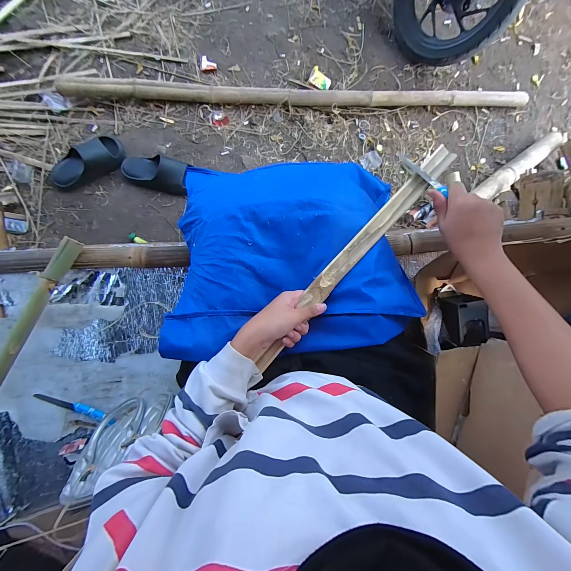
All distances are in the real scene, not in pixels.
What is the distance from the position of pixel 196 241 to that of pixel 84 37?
125.6cm

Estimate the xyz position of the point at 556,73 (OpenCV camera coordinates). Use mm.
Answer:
(1155, -905, 1082)

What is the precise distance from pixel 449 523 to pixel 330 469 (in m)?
0.092

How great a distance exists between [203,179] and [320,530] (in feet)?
1.741

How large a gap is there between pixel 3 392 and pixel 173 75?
3.909 ft

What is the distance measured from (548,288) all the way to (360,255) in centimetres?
39.6

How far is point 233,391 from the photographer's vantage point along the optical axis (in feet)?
1.125

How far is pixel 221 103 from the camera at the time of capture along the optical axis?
3.411ft

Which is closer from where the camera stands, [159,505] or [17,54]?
[159,505]

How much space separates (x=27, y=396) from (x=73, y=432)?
0.381 ft

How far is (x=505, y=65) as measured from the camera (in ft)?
3.577

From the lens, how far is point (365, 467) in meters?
0.235

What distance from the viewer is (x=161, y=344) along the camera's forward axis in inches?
14.19

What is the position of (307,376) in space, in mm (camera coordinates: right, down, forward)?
(32, 130, 364)

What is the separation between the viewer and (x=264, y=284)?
409 mm

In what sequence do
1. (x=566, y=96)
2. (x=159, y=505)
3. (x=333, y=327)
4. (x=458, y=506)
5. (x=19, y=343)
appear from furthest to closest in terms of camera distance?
(x=566, y=96), (x=19, y=343), (x=333, y=327), (x=159, y=505), (x=458, y=506)

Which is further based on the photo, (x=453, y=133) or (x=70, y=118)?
(x=453, y=133)

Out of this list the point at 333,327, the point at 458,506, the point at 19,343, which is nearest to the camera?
the point at 458,506

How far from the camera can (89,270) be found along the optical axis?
0.494 metres

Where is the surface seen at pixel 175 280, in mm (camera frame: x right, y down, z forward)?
(-218, -11, 505)

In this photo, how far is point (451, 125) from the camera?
43.75 inches

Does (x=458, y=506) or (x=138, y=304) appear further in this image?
(x=138, y=304)

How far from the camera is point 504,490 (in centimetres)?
20.0
